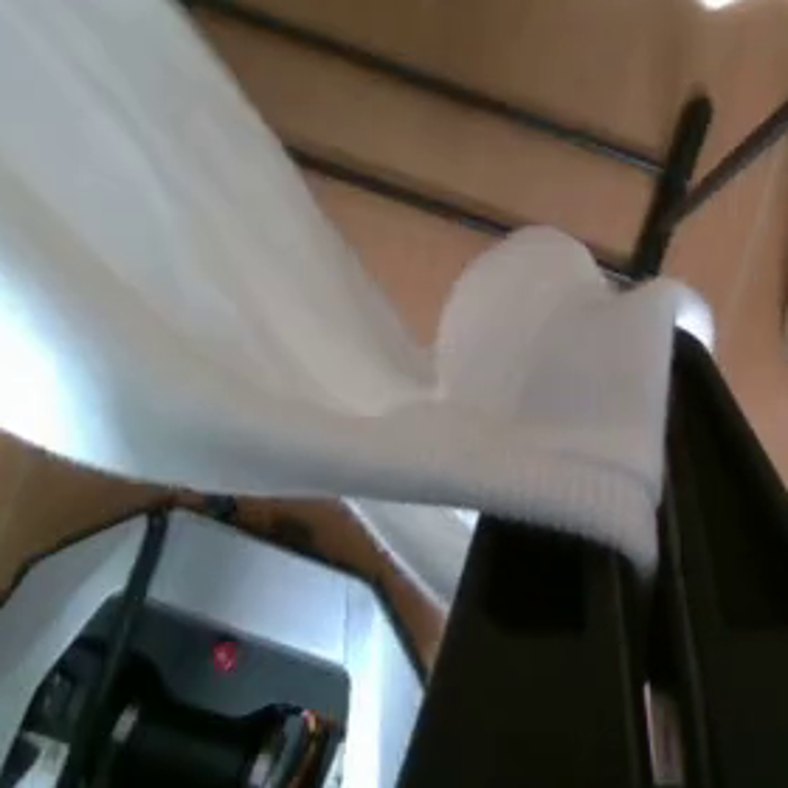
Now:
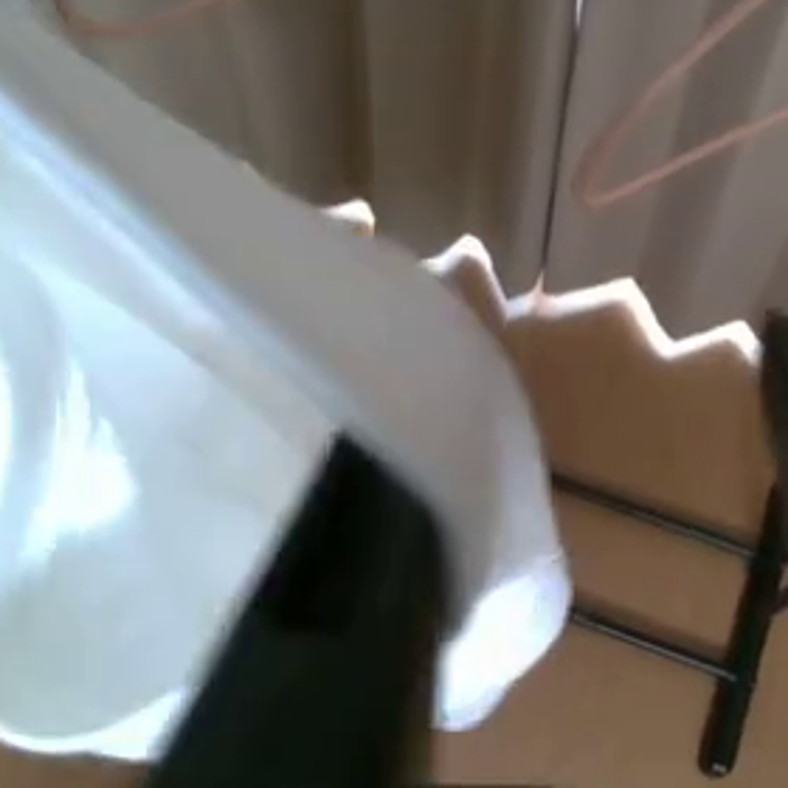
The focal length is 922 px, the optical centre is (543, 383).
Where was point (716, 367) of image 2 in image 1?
out of view
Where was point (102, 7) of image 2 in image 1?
out of view
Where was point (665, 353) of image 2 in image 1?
out of view
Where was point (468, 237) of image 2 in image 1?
out of view
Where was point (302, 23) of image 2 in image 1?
out of view
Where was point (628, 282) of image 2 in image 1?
out of view
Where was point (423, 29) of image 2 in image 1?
out of view
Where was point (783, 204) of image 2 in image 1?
out of view
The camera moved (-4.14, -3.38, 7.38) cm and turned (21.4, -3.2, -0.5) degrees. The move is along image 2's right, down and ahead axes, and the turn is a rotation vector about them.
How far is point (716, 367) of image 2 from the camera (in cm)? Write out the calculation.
Same point in image 1: out of view, so can't triangulate
Depth by eye ≈ 137.3 cm
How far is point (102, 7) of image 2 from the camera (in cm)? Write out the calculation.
Same point in image 1: out of view, so can't triangulate
Depth by eye ≈ 114.7 cm
